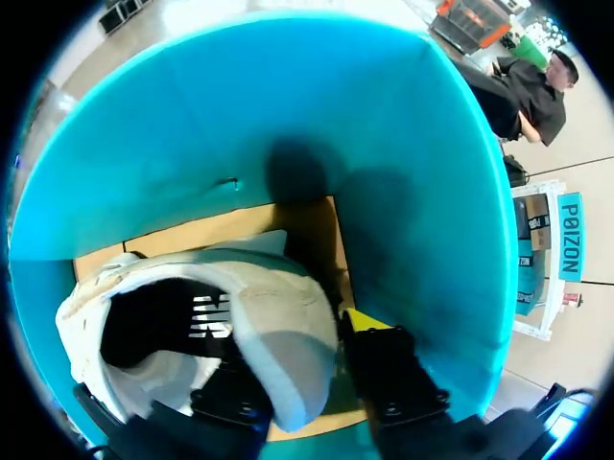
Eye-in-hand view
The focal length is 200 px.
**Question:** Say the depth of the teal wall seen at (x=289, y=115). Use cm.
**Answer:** About 5.9 centimeters.

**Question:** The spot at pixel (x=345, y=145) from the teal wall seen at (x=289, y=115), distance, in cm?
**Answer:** I get 3.6 centimeters.

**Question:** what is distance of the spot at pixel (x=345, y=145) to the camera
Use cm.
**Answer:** That's 8.7 centimeters.

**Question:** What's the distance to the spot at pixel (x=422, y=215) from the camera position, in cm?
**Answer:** I'd say 6.1 centimeters.

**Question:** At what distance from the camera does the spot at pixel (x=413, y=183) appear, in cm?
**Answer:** About 6.1 centimeters from the camera.

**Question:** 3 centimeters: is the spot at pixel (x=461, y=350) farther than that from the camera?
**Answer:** Yep

